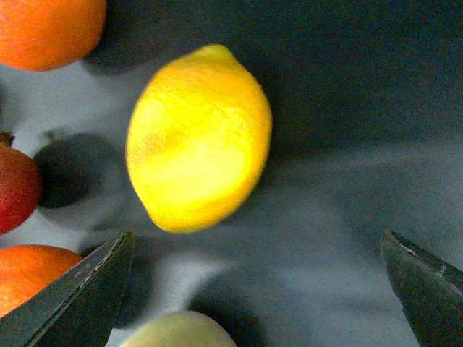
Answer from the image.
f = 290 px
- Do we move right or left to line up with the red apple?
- Left
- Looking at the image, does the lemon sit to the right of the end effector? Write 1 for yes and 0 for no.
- 0
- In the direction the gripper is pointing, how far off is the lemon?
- 30 mm
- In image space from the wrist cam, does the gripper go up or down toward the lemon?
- Up
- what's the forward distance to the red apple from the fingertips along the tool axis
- 84 mm
